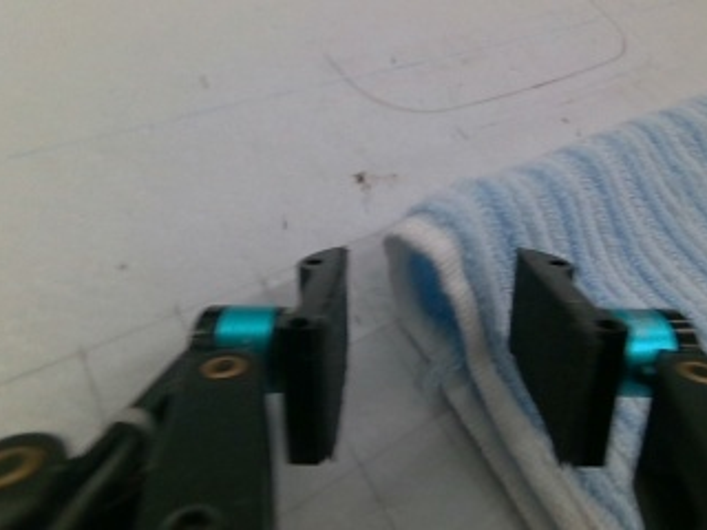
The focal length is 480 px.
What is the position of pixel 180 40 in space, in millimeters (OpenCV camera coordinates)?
(-55, -72, 157)

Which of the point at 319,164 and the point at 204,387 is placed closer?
the point at 204,387

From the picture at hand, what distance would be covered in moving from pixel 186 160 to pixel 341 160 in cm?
4.2

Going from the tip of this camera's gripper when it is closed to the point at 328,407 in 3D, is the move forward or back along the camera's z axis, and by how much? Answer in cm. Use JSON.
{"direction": "back", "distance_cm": 3.8}

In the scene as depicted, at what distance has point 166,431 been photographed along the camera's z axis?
2.27 inches

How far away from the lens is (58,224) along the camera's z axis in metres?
0.12

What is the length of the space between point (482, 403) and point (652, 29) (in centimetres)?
21.6

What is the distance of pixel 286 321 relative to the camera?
73 millimetres

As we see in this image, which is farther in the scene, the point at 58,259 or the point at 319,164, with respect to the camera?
the point at 319,164

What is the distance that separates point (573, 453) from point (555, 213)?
2.97 inches

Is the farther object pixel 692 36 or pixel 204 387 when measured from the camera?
pixel 692 36

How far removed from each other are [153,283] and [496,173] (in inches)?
3.85

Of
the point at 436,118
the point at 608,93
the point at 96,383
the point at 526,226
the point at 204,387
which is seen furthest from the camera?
the point at 608,93

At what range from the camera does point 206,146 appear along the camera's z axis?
13.6 cm

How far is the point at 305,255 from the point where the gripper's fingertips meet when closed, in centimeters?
3.2

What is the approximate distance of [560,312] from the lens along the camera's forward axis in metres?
0.08

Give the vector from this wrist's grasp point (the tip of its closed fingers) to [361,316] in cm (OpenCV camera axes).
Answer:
(-1.5, 0.5, 0.3)

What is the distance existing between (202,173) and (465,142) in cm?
8.2

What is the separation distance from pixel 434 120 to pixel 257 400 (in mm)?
123

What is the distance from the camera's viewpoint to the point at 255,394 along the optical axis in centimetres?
6.3

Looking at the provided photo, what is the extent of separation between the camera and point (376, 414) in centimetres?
10.5

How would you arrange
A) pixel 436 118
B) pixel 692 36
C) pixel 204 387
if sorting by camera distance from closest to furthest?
pixel 204 387
pixel 436 118
pixel 692 36

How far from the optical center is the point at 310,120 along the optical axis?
0.486ft

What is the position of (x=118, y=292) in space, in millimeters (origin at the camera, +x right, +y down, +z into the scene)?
(-52, 6, 110)

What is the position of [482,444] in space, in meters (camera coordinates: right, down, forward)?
(0.029, 0.040, 0.105)

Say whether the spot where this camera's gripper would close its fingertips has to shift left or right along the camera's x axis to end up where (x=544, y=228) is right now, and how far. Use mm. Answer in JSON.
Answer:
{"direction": "right", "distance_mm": 34}

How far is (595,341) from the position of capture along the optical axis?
6.8 centimetres
